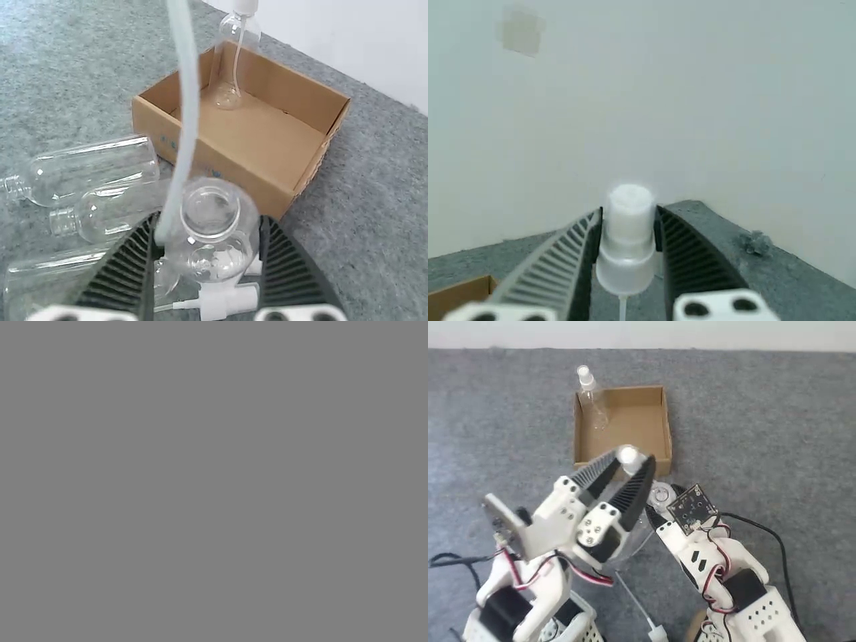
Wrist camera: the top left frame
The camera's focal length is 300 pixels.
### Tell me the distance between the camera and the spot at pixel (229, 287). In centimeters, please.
I'd estimate 20.5 cm.

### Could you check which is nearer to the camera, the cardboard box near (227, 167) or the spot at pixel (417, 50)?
The cardboard box near (227, 167) is closest.

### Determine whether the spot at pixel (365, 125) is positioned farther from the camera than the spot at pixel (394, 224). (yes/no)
yes

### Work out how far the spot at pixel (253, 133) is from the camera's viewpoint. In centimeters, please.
Close to 33.1 cm.

